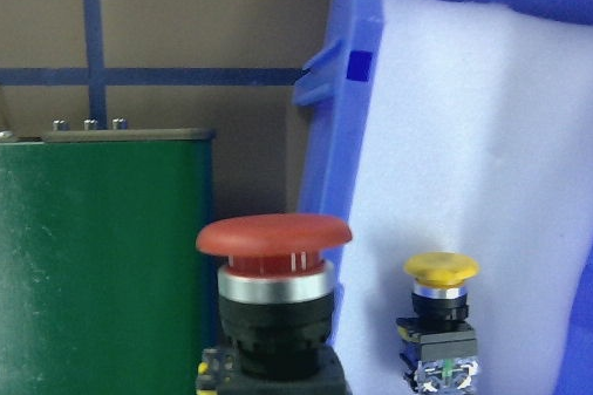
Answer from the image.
the yellow button at column 443, row 270 z-depth: 11 inches
